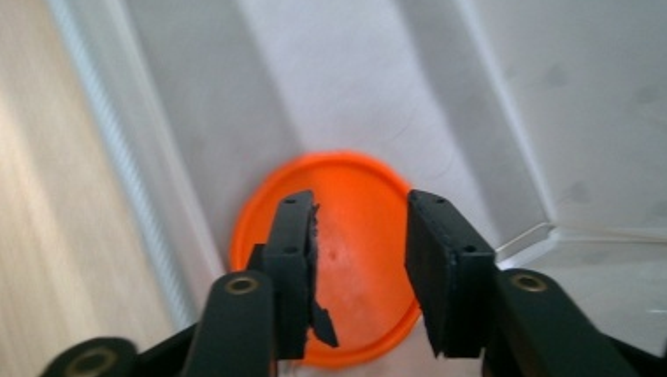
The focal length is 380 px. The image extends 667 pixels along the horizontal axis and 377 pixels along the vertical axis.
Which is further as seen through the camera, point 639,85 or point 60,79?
point 60,79

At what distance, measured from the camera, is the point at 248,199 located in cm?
27.6

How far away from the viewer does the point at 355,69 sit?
0.995 feet

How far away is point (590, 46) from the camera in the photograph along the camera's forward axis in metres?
0.255

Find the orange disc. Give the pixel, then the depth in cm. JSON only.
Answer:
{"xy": [357, 225], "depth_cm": 26.3}

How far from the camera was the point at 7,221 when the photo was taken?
0.797 ft

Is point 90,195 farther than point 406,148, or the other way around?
point 406,148

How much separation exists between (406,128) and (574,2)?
0.450 ft

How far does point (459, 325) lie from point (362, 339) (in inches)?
7.58

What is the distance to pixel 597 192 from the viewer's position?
28.2 cm

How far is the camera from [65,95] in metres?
0.259

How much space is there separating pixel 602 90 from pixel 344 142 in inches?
7.06

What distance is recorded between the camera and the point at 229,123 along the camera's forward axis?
27.9 centimetres

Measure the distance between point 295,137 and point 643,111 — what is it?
0.748ft

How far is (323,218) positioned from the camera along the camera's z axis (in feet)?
0.857

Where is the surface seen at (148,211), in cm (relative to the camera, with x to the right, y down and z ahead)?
(-12.8, 1.6, 26.2)

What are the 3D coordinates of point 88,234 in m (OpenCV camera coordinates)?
(-0.164, 0.031, 0.252)

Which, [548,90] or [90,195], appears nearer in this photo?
[90,195]
